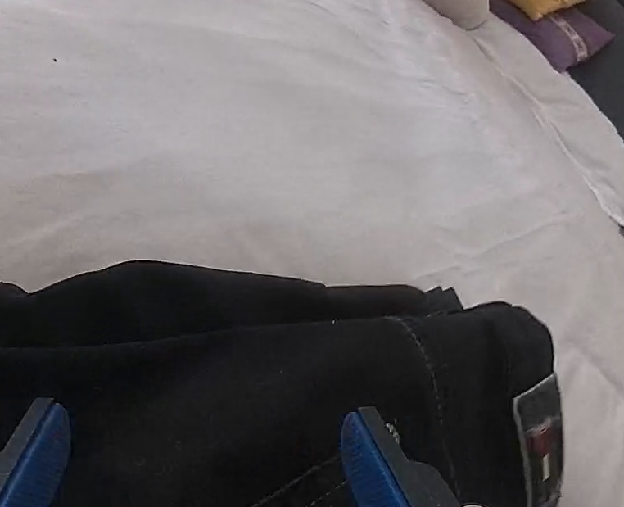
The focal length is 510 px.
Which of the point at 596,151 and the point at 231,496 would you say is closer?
the point at 231,496

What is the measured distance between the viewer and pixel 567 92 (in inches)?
47.06

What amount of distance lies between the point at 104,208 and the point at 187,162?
0.221 feet

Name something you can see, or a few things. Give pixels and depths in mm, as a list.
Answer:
- white bed [56,43]: 275 mm

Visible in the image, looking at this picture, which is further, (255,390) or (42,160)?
(42,160)

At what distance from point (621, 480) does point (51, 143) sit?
0.54 metres

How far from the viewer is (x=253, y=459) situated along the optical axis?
14.3cm

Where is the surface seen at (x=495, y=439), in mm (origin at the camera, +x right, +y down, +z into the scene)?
(83, 78, 201)

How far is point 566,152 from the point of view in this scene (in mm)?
1071

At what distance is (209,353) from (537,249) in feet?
1.60

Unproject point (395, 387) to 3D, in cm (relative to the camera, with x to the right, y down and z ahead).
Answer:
(3.2, 4.9, 18.2)

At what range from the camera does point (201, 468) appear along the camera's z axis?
134mm

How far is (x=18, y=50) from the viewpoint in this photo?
0.25 meters

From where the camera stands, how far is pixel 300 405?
6.27 inches

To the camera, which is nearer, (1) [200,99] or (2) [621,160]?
(1) [200,99]

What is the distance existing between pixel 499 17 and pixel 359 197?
126.9 centimetres

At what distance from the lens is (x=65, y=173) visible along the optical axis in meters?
0.22

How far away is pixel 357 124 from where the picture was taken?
0.44m
